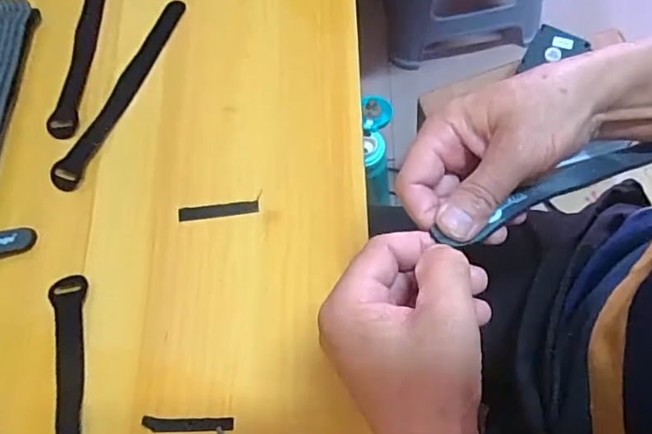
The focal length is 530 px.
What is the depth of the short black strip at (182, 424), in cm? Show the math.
Edges: (141, 424), (234, 425)
Actual size ≈ 6.1 cm
Size in the image = √((234 − 141)² + (425 − 424)²) = 93 px
Distance = focal length × actual size ÷ size in the image = 530 × 6.1 ÷ 93 = 34.8 cm
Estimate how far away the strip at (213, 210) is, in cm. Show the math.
Edges: (178, 215), (259, 206)
Actual size ≈ 6.3 cm
Size in the image = √((259 − 178)² + (215 − 206)²) = 81 px
Distance = focal length × actual size ÷ size in the image = 530 × 6.3 ÷ 81 = 41.2 cm
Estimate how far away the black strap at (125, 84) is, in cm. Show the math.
Edges: (182, 1), (57, 188)
Actual size ≈ 19.1 cm
Size in the image = √((182 − 57)² + (188 − 1)²) = 225 px
Distance = focal length × actual size ÷ size in the image = 530 × 19.1 ÷ 225 = 45.0 cm
